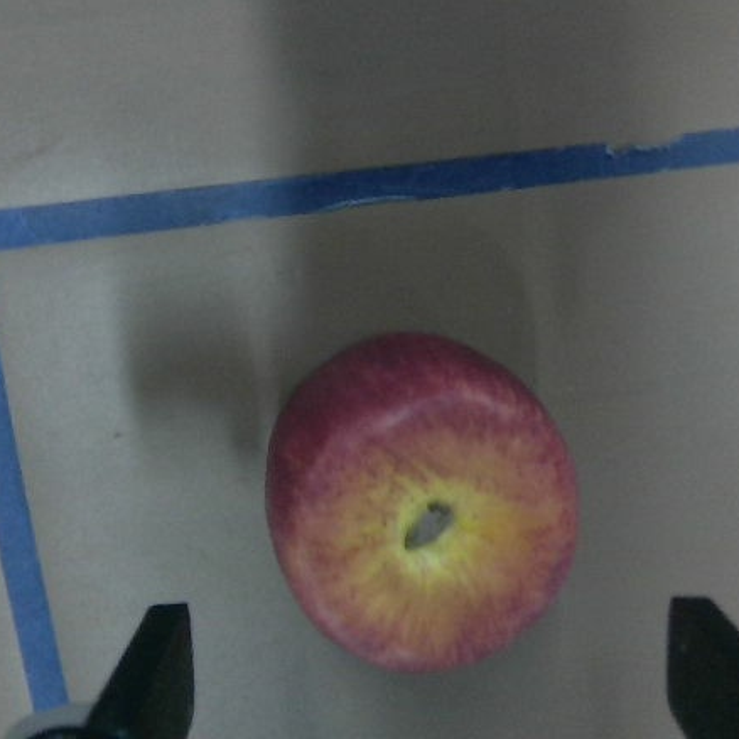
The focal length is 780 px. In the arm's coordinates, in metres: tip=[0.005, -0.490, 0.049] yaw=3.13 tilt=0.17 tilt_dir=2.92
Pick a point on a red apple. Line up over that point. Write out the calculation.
Red apple: at (420, 501)
Going straight down, the gripper lands at: (413, 595)
Error right in the image ≈ 0.002 m
Error up in the image ≈ 0.020 m
Image right, in the arm's axes = (cos(yaw), sin(yaw)) = (cos(3.13), sin(3.13)) = (-1.000, 0.012)
Image up, in the arm's axes = (-sin(yaw), cos(yaw)) = (-0.012, -1.000)
Move = error right · image right + error up · image up = 0.002 · (-1.000, 0.012) + 0.020 · (-0.012, -1.000) = (-0.002, -0.020) m
New position = tip + move = (0.005, -0.490) + (-0.002, -0.020) = (0.003, -0.510) m
Distance to move = √((-0.002)² + (-0.020)²) = 0.02010 m
Already lined up (within 0.02 m)? 0.02010 ≥ 0.02, so no
